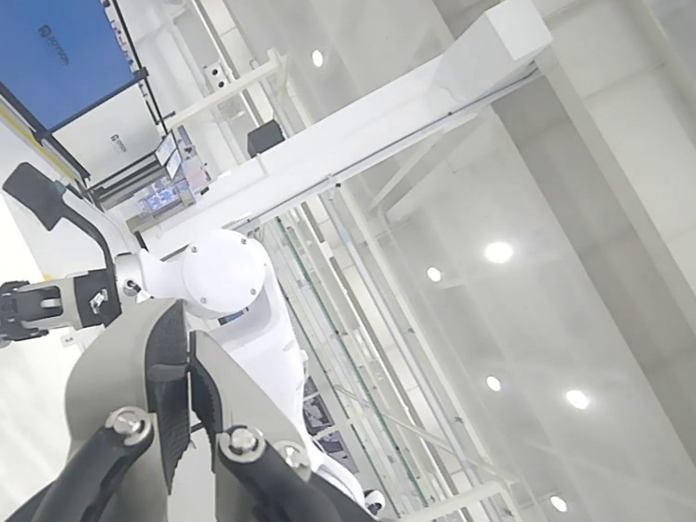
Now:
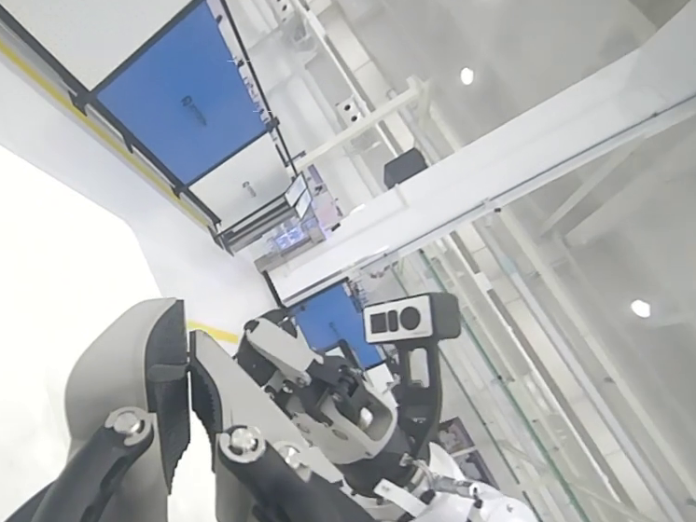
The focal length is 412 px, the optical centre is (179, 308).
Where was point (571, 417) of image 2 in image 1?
[381, 357]
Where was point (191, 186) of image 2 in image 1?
[55, 133]
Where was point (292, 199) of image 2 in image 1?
[163, 159]
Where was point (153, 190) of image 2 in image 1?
[10, 131]
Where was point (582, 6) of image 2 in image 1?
[404, 8]
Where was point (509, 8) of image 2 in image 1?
out of view
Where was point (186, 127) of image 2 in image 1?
[50, 65]
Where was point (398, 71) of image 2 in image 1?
[260, 42]
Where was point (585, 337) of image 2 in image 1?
[393, 293]
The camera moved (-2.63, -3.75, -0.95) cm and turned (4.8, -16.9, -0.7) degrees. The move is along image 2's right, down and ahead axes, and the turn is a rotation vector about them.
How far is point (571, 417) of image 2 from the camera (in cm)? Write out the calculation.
In image 1: (381, 357)
Lens distortion: small
Without the rotation = (381, 357) rotated by (-4.8, 16.9, 0.7) degrees = (568, 412)
Disparity in y = 412 − 417 = -5 px, too small to triangulate
Depth ≈ 317.0 cm
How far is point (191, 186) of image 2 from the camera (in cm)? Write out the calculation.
In image 1: (55, 133)
Lens distortion: small
Without the rotation = (55, 133) rotated by (-4.8, 16.9, 0.7) degrees = (184, 178)
Disparity in y = 178 − 186 = -8 px, too small to triangulate
Depth ≈ 248.3 cm
